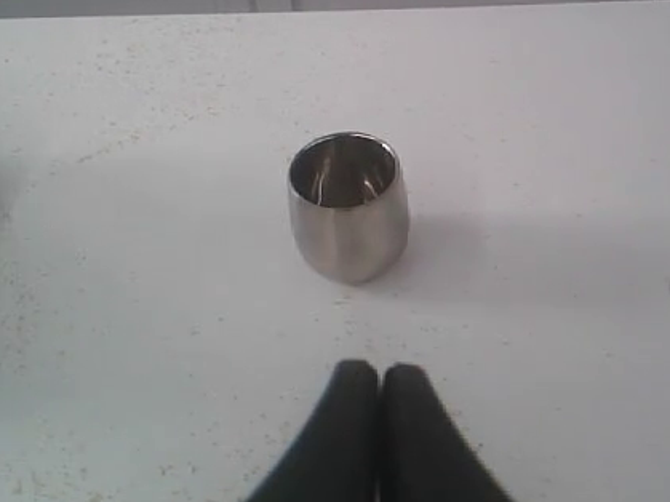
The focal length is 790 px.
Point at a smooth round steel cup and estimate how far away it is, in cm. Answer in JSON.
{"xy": [347, 194], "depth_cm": 50.5}
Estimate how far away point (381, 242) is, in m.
0.474
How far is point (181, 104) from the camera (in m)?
0.649
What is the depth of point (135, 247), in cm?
54.2
